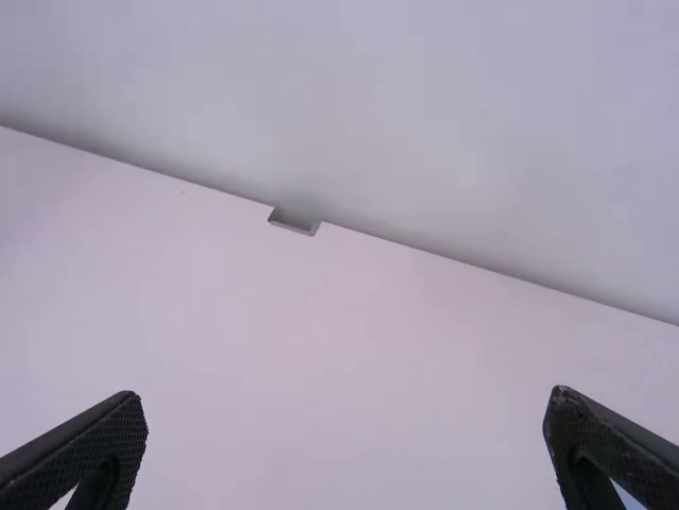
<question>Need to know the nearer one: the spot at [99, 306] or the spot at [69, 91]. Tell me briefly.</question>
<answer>It looks like the spot at [99, 306] is nearer.</answer>
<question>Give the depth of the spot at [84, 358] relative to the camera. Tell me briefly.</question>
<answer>Roughly 15.5 inches from the viewpoint.</answer>
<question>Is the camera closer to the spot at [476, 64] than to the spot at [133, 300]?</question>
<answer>Yes.</answer>
